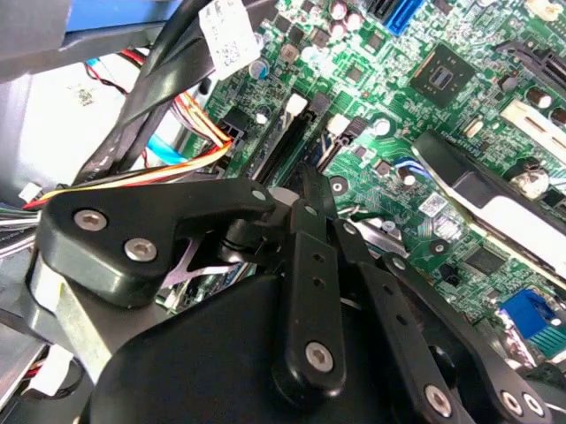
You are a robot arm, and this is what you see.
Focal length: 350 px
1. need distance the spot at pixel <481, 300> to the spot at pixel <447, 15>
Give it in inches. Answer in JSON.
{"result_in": 6.9}
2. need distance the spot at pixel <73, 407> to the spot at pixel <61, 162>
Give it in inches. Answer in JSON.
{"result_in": 6.8}
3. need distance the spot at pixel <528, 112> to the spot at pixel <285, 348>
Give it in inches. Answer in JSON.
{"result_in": 6.1}
